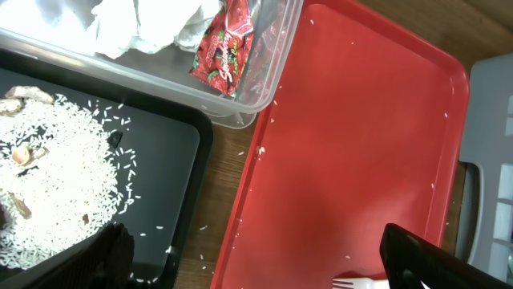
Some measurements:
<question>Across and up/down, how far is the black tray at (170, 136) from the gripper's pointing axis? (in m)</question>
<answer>left 0.090 m and down 0.037 m</answer>
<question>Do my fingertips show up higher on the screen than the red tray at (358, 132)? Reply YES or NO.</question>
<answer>NO</answer>
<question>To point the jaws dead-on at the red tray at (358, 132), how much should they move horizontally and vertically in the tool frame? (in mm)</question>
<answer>right 131 mm and down 60 mm</answer>
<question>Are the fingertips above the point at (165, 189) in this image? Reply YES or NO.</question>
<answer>NO</answer>
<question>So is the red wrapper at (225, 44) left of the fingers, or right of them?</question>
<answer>left</answer>
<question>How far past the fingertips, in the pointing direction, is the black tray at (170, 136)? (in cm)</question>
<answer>17.4 cm</answer>
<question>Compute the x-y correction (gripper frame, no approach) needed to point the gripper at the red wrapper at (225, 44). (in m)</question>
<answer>left 0.033 m and up 0.047 m</answer>
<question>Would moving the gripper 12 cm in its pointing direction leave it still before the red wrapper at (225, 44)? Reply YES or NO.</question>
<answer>YES</answer>
